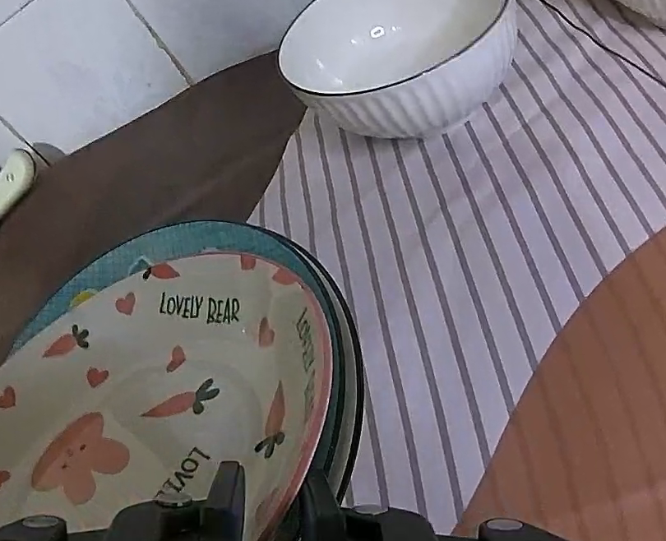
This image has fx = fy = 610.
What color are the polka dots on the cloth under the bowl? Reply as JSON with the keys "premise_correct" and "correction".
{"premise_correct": false, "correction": "The cloth under the bowl has stripes, not polka dots."}
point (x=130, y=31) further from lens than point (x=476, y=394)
yep
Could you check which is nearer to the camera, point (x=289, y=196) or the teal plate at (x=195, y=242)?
teal plate at (x=195, y=242)
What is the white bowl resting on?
The white bowl is resting on a striped cloth.
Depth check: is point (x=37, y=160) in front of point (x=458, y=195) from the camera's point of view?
nope
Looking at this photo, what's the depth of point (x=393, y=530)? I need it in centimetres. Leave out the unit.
8.8
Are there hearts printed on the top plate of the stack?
Yes, the top plate has hearts printed on it.
